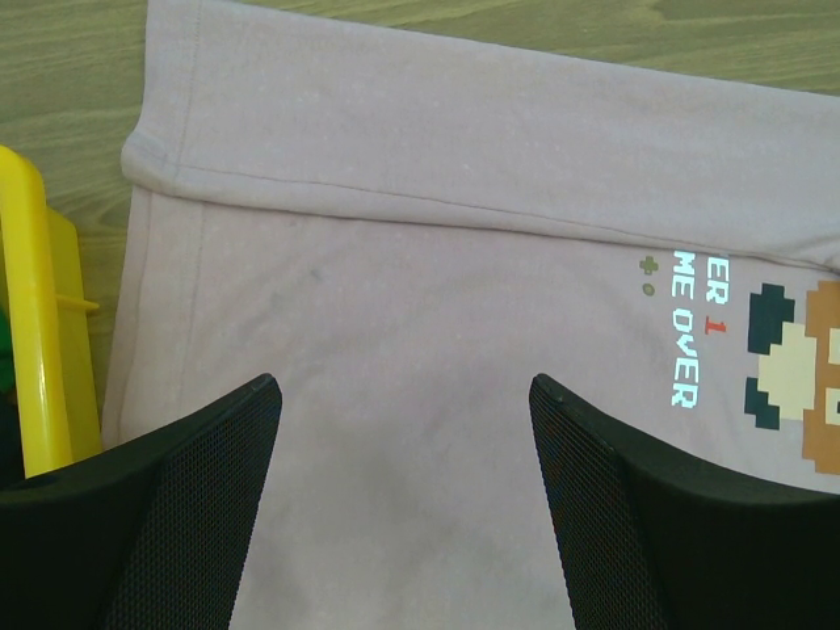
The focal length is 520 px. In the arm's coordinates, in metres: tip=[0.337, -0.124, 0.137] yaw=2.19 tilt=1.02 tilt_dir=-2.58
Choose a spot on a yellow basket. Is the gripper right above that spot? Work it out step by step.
Yellow basket: pixel (42, 298)
Where the gripper would land: (389, 390)
Gap right in the image ~ -0.137 m
Gap up in the image ~ 0.035 m
Image right, in the arm's axes = (cos(yaw), sin(yaw)) = (cos(2.19), sin(2.19)) = (-0.580, 0.814)
Image up, in the arm's axes = (-sin(yaw), cos(yaw)) = (-0.814, -0.580)
Move = gap right * image right + gap up * image up = -0.137 * (-0.580, 0.814) + 0.035 * (-0.814, -0.580) = (0.051, -0.132) m
Goal = tip + move = (0.337, -0.124) + (0.051, -0.132) = (0.388, -0.256) m
Distance to move = sqrt(0.051**2 + (-0.132)**2) = 0.142 m
Lined up (within 0.02 m)? 0.142 >= 0.02, so no
